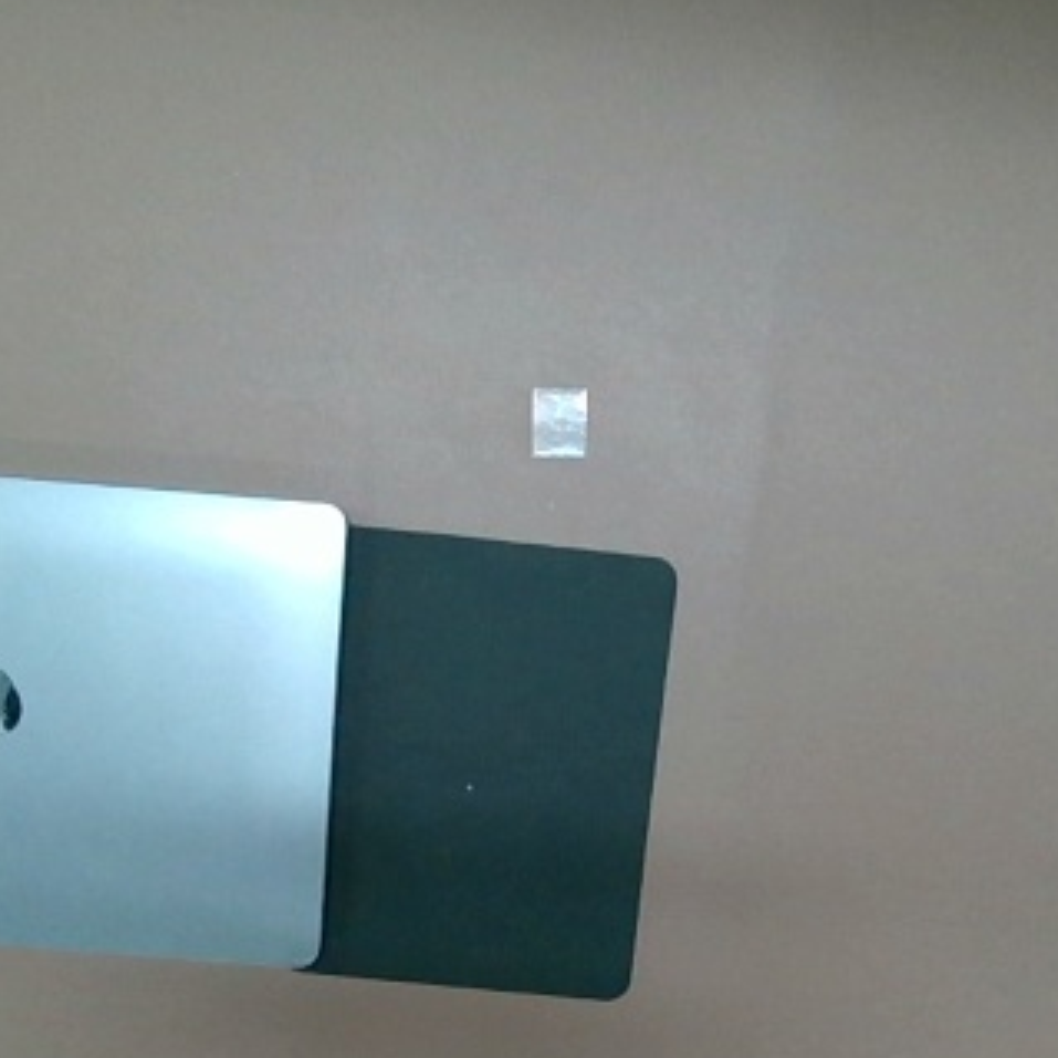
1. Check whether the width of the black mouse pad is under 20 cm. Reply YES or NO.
YES
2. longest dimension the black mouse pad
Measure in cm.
20.7 cm
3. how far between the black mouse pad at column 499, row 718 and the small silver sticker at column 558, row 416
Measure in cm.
13.8 cm
